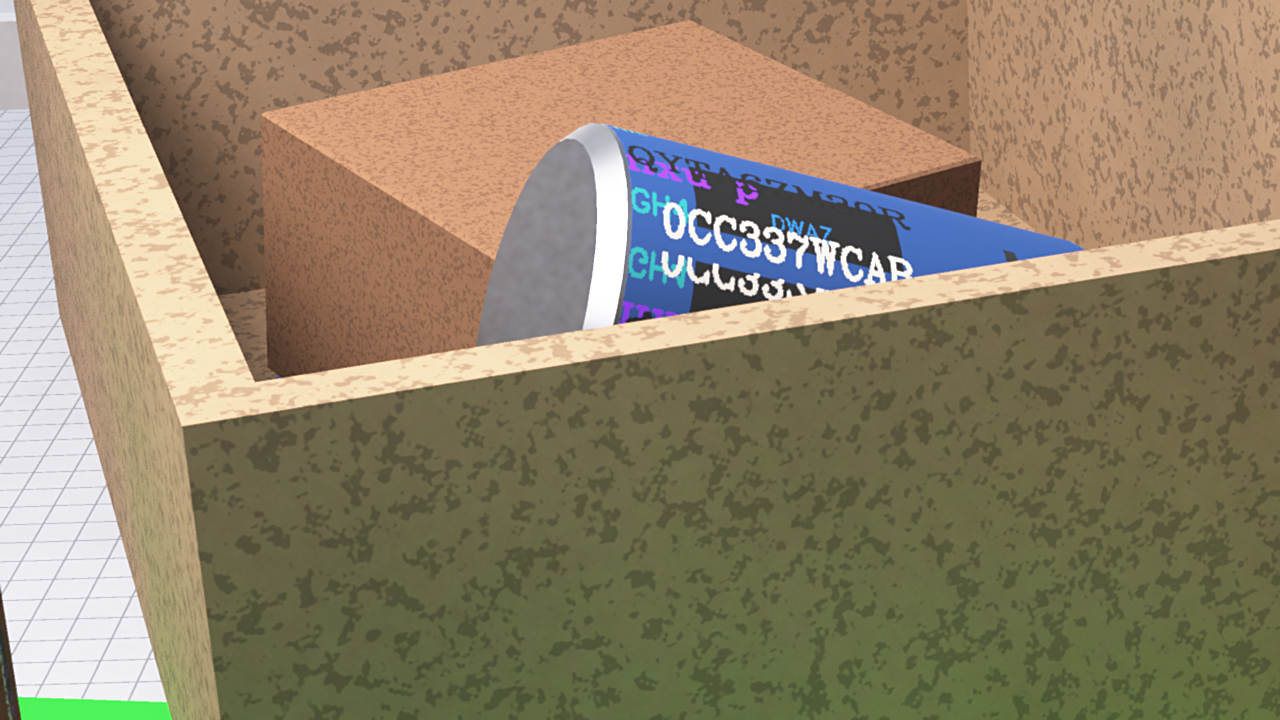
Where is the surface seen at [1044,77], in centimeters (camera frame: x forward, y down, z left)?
(85.3, -8.2, -11.8)

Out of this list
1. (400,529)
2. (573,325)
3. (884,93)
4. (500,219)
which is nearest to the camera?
(400,529)

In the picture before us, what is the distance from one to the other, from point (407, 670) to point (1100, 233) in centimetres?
38.6

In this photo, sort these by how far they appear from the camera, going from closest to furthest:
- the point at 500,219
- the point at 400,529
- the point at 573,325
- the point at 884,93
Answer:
1. the point at 400,529
2. the point at 573,325
3. the point at 500,219
4. the point at 884,93

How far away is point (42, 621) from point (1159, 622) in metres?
0.277

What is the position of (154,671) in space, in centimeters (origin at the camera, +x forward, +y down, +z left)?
(65.4, 7.0, 10.9)

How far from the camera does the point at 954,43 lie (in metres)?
0.908

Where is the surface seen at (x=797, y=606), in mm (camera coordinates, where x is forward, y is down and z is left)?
(512, 43, -28)

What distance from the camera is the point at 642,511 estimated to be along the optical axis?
0.498 metres

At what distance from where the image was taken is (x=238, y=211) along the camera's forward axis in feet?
2.835

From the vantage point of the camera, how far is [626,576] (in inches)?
19.73

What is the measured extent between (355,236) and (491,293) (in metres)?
0.088

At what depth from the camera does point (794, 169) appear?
662mm

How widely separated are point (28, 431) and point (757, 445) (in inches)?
13.61

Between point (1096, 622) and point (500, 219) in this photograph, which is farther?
point (500, 219)

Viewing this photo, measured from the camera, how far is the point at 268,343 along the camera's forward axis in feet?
2.326

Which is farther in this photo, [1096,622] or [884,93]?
[884,93]

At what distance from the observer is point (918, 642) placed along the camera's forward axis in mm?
522

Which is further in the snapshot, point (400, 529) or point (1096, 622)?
point (1096, 622)

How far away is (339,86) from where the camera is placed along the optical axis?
33.84 inches

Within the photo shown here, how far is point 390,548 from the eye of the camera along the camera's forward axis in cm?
48.7

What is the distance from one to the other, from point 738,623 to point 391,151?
0.637ft

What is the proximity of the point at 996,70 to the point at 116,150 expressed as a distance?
0.355 meters
